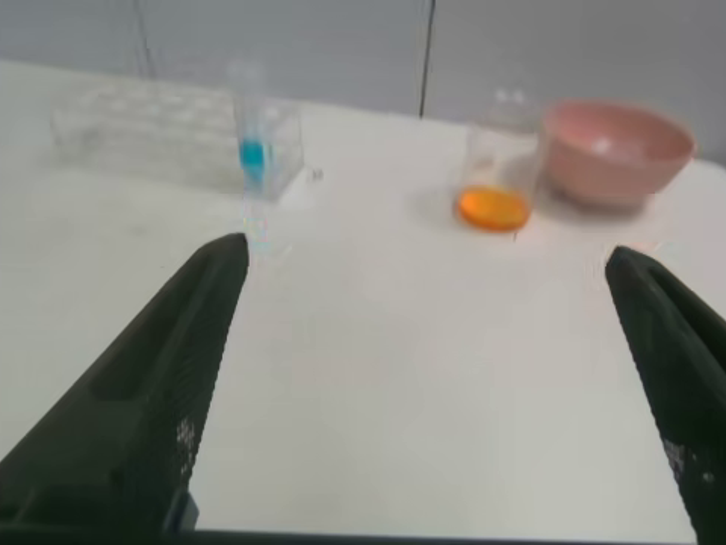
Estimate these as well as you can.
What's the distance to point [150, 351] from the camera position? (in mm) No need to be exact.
84 mm
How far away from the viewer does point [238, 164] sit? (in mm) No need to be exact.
522 mm
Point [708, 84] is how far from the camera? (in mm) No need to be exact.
545 mm
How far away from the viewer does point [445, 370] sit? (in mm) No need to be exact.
342 mm
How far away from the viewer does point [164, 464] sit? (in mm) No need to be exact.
78 mm
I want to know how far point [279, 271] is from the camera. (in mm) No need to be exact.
416 mm
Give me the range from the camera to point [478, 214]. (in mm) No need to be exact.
466 mm
